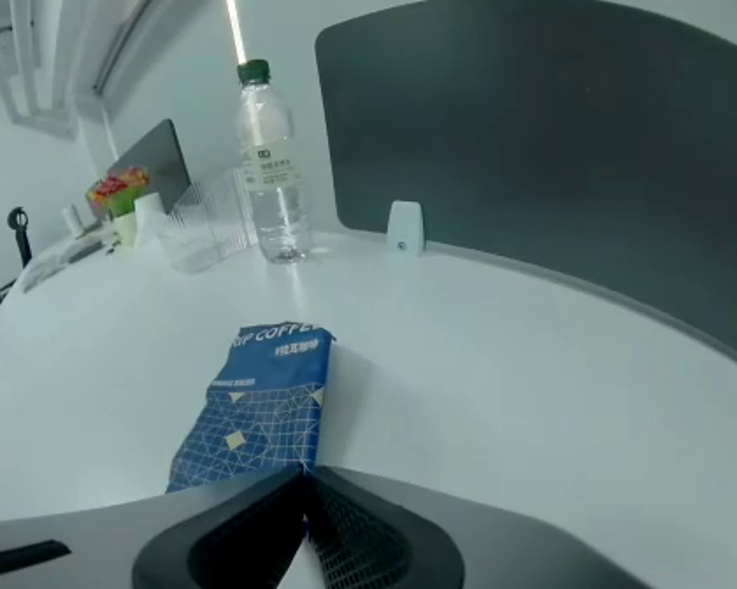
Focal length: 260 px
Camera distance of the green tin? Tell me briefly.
I don't see any green tin in this image.

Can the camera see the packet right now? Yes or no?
Yes

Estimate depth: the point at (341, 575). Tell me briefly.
It's 2.5 in away.

